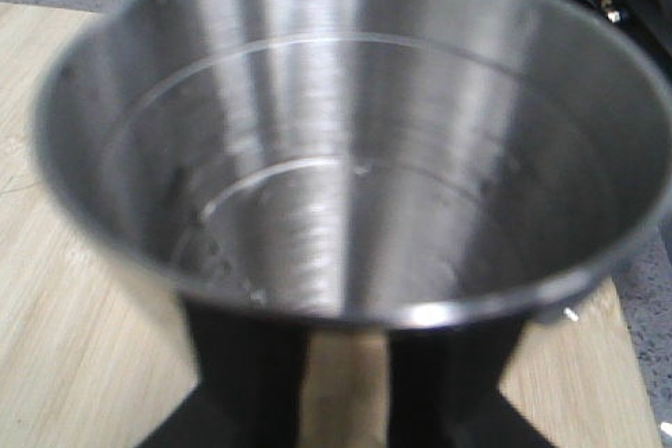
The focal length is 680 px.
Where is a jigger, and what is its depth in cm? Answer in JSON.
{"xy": [362, 160], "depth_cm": 11.7}
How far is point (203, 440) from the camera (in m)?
0.07
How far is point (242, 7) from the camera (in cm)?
9.8
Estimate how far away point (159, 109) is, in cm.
9.3
